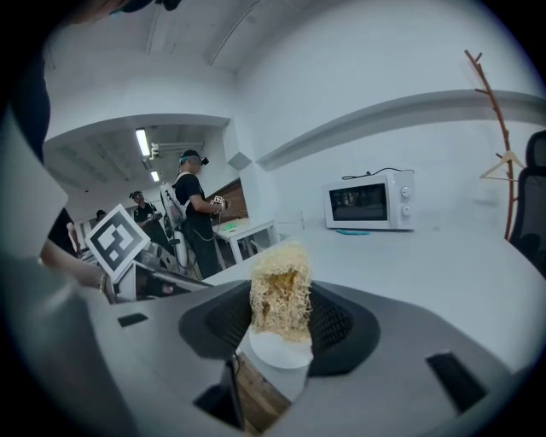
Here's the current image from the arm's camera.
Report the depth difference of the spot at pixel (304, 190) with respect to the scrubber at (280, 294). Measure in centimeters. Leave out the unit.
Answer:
116.5
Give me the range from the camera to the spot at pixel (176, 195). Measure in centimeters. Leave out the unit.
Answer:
98.3
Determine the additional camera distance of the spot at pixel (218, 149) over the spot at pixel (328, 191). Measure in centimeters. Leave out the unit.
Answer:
161.6
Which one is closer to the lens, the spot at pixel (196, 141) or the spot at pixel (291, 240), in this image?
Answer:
spot at pixel (291, 240)
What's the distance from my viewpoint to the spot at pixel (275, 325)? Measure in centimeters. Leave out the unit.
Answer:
8.1
